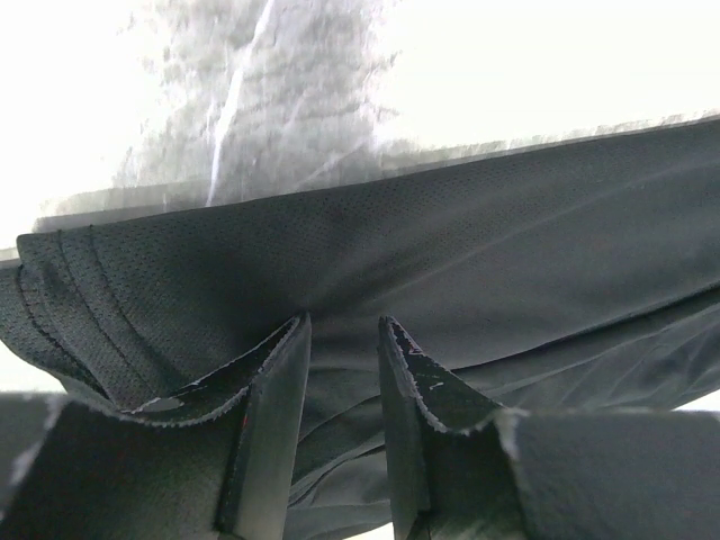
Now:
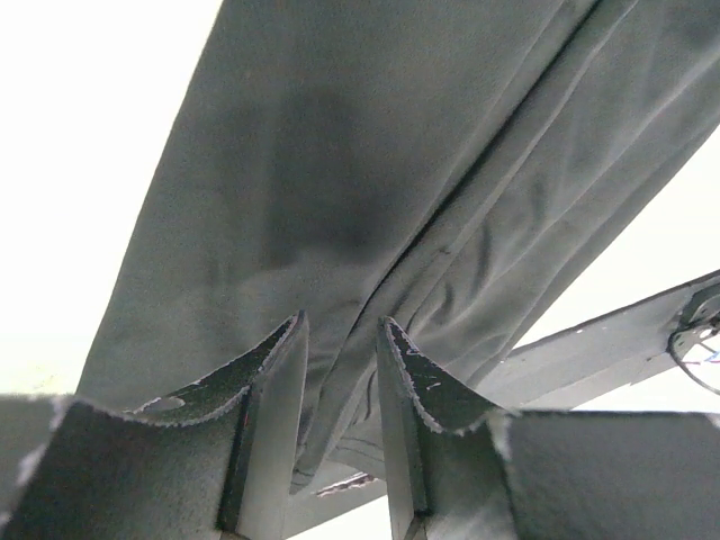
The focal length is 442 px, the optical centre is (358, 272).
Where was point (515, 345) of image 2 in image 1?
hidden
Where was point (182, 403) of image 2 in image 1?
on the gripper
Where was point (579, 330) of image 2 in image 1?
hidden
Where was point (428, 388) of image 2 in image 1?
on the gripper
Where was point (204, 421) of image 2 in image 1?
on the gripper
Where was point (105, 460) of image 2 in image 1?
on the gripper
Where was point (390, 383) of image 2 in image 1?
on the gripper
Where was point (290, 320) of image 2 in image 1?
on the gripper
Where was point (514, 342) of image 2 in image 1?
hidden
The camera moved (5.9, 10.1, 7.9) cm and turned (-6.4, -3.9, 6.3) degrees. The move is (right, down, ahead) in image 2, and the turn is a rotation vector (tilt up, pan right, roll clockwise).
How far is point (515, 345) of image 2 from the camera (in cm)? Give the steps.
Same point in image 1: hidden, so can't triangulate
Depth by eye ≈ 28.2 cm
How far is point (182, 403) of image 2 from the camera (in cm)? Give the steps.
Same point in image 1: it moves with the camera, so can't triangulate
Depth by eye ≈ 7.4 cm
